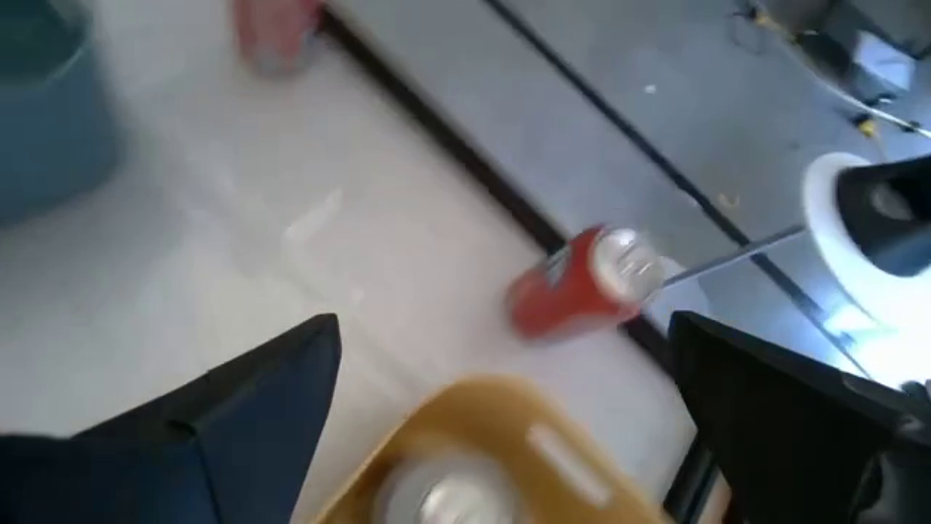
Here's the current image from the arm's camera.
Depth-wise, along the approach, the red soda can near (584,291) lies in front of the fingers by 18 centimeters.
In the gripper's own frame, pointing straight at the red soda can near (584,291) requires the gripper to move down.
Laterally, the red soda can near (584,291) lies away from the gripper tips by 6 centimeters right.
